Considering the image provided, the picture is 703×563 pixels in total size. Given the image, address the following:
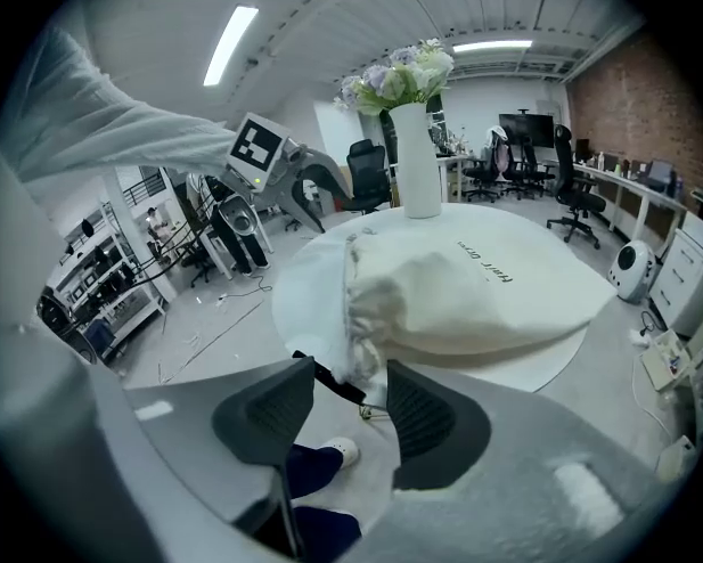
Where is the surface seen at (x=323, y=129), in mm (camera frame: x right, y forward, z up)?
(-547, 2634, 2936)

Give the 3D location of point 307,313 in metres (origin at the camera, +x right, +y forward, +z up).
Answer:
(-0.052, 0.198, -0.038)

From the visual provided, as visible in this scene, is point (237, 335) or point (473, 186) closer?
point (237, 335)

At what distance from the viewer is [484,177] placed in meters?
2.061

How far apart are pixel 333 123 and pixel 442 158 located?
2.833 meters

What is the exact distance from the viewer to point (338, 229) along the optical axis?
15.94 inches

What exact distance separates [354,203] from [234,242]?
4.757 ft

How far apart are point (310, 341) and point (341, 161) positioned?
12.834 feet

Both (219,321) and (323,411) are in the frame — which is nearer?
(323,411)

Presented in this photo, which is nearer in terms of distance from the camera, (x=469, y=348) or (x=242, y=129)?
(x=469, y=348)

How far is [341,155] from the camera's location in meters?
3.095

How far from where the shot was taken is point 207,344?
44.14 inches

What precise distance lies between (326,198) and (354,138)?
1.710 meters

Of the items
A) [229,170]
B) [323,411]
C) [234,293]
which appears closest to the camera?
[229,170]

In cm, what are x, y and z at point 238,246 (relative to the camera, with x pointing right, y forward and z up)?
(-130.4, 176.1, 39.3)

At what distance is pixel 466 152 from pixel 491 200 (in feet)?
3.504

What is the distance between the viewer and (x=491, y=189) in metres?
2.462

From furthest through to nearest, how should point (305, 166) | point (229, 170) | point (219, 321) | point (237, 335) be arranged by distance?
point (219, 321)
point (237, 335)
point (305, 166)
point (229, 170)

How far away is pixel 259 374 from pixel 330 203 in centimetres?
368.1

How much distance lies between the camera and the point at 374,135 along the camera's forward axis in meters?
3.761

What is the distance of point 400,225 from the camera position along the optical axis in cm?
35.4

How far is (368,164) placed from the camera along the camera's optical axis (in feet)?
5.963

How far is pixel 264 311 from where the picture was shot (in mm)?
1316
